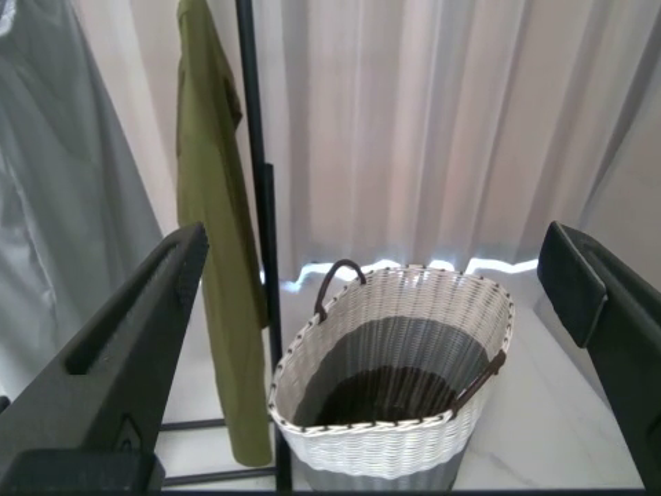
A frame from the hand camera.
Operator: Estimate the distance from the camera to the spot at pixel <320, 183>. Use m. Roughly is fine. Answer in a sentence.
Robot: The z-distance from the camera to the spot at pixel <320, 183> is 1.4 metres.
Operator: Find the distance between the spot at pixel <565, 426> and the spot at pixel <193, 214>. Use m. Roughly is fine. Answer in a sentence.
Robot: The spot at pixel <193, 214> lies at a distance from the spot at pixel <565, 426> of about 1.1 metres.
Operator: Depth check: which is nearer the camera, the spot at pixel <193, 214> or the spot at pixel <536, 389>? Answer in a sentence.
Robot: Measured from the camera, the closer of the spot at pixel <193, 214> and the spot at pixel <536, 389> is the spot at pixel <193, 214>.
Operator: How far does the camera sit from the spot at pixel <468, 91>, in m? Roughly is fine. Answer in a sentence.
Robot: The spot at pixel <468, 91> has a depth from the camera of 1.3 metres.
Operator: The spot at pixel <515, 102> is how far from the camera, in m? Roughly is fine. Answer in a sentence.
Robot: As far as I can tell, the spot at pixel <515, 102> is 1.3 metres from the camera.
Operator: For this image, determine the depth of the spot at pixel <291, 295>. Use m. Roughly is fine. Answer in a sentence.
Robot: The spot at pixel <291, 295> lies at roughly 1.5 metres from the camera.
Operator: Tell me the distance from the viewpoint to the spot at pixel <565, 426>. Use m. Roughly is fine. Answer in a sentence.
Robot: The spot at pixel <565, 426> is at a depth of 1.1 metres.
